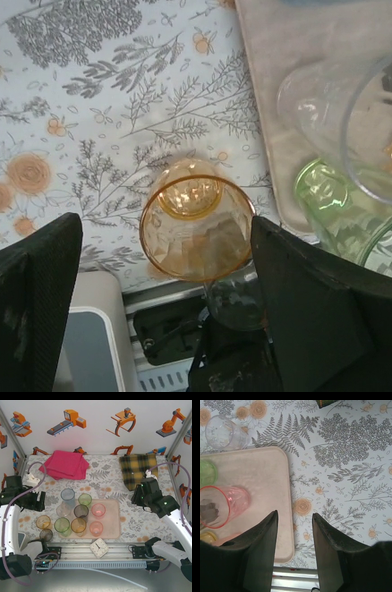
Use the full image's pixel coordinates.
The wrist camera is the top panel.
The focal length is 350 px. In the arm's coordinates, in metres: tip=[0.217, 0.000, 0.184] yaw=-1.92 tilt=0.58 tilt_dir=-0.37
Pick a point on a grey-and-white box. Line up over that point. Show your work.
Grey-and-white box: at (89, 320)
Spot straight below the gripper: (165, 142)
Offset right in the image ~ -0.068 m
Offset up in the image ~ -0.144 m
Image right, in the arm's axes = (cos(yaw), sin(yaw)) = (cos(-1.92), sin(-1.92)) = (-0.342, -0.940)
Image up, in the arm's axes = (-sin(yaw), cos(yaw)) = (0.940, -0.342)
Move = offset right * image right + offset up * image up = -0.068 * (-0.342, -0.940) + (-0.144) * (0.940, -0.342) = (-0.112, 0.113) m
Goal = tip + move = (0.217, 0.000) + (-0.112, 0.113) = (0.105, 0.113) m
Distance to move = sqrt((-0.112)**2 + 0.113**2) = 0.159 m
Lined up to begin with (within 0.02 m)? 0.159 >= 0.02, so no
